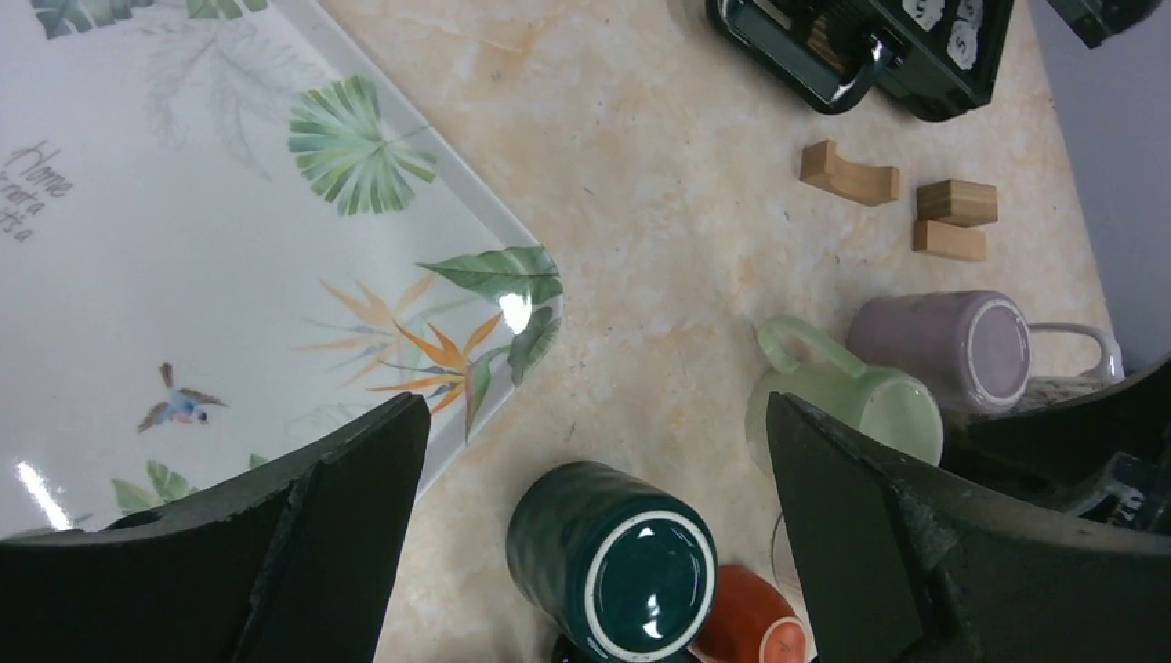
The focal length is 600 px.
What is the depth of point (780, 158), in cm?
43.1
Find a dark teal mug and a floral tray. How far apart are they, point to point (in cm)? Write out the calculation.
Dark teal mug: at (612, 549), depth ≈ 26.7 cm
Floral tray: at (269, 268), depth ≈ 28.4 cm
Difference in the image plane ≈ 20.7 cm
Depth difference = 28.4 - 26.7 = 1.7 cm
Straight-line distance = √(difference in the image plane² + depth difference²) = √(20.7² + 1.7²) = 20.8 cm
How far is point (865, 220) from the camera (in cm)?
46.5
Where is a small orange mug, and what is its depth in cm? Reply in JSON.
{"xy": [754, 629], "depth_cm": 34.5}
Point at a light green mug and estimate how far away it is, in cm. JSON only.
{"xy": [872, 397], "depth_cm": 33.6}
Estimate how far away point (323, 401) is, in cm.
29.3
